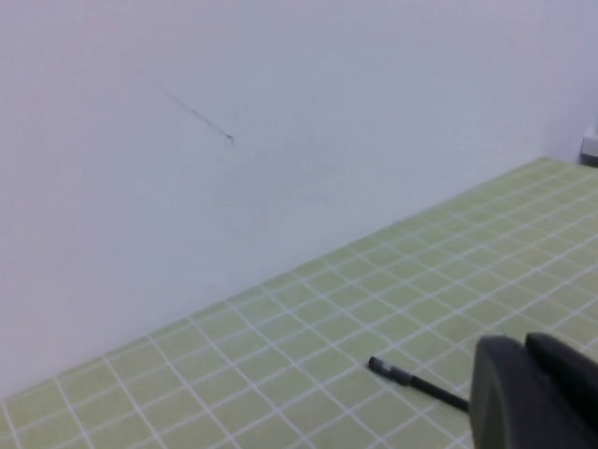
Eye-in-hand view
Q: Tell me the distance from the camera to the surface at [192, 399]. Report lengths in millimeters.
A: 471 mm
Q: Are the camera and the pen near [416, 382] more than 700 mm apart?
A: No
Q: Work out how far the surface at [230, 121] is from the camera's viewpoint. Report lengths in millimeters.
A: 525 mm
